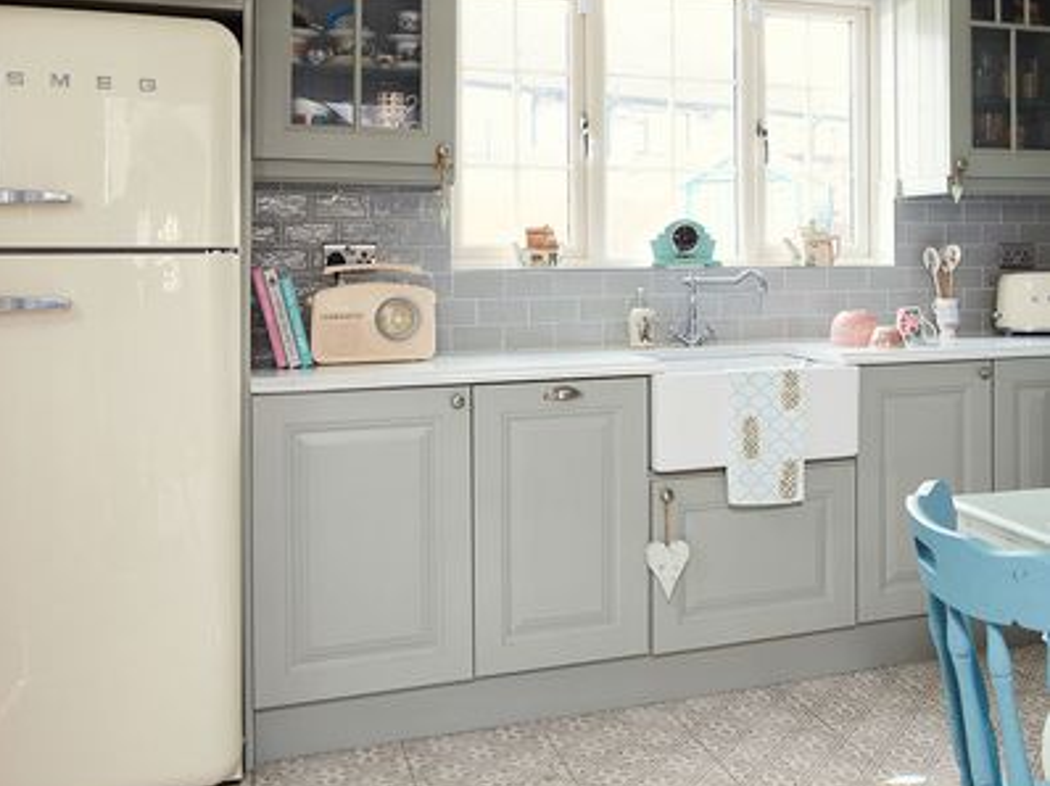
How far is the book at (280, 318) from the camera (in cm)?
270.9
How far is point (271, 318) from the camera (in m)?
2.705
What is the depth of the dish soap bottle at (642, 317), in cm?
324.2
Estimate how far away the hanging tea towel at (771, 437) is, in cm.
277.3
